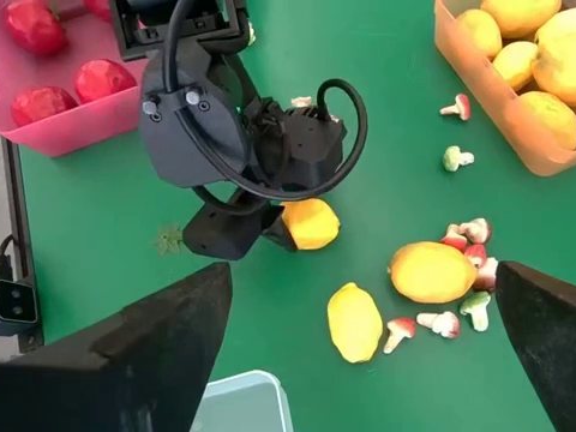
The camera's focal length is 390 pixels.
Input: A vertical line starts at the photo's centre and slides sideways. To cross the red fruit at (105,78) before reaching a side edge, which way should it slide, left or right?
Output: left
Input: To hold on to the red fruit at (105,78) with a single half-width crop, which side should I cut away, right or left?
Output: right
